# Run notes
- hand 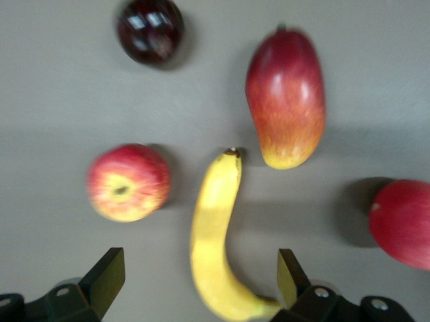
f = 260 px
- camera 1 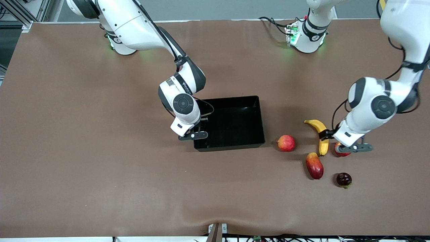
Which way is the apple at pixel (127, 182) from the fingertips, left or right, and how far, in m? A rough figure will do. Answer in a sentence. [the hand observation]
For the fingers to line up with the apple at pixel (127, 182), the hand should shift 0.07 m to the left.
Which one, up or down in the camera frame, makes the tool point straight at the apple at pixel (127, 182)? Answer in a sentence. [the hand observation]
Going by the hand-eye camera, the hand must shift toward the apple at pixel (127, 182) up.
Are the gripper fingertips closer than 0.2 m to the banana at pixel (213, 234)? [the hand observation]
Yep
